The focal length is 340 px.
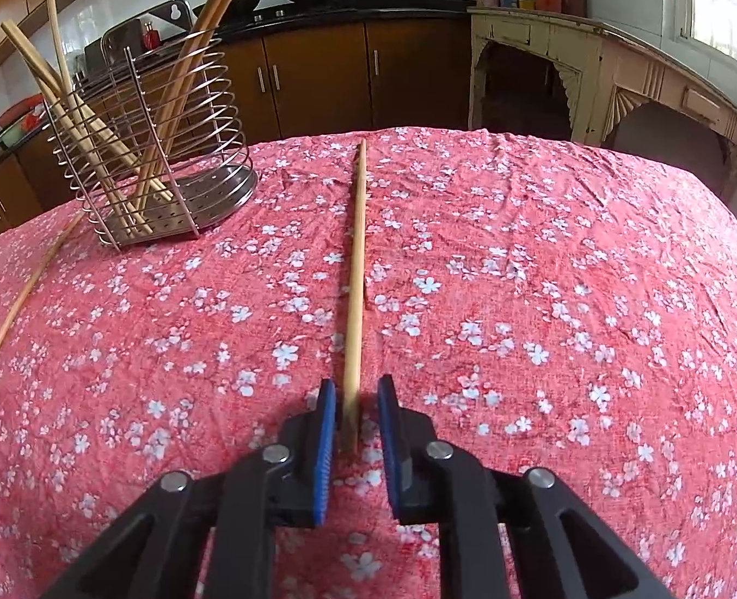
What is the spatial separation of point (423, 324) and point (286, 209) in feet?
0.41

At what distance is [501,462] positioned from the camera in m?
0.10

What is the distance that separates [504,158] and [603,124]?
1.540ft

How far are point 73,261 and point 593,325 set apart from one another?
37.7 centimetres

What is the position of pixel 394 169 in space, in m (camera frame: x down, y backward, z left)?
(-0.101, -0.246, -0.021)

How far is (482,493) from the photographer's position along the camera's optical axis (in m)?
0.06

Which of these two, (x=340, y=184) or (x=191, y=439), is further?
(x=340, y=184)

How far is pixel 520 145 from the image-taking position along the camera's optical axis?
0.29 m

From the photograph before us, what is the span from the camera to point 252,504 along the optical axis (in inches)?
2.30

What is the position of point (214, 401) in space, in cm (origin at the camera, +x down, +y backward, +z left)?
(4.3, -12.5, 6.4)

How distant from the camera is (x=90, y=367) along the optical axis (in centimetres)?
13.5

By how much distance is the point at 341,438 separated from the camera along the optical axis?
114 millimetres

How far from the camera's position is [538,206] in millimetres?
212

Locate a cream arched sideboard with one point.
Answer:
(603,78)

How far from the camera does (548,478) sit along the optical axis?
0.06 m

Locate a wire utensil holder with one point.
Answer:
[206,193]

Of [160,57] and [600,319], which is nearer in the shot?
[600,319]

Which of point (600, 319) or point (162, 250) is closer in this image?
point (600, 319)

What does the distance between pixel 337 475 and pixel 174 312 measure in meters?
0.12
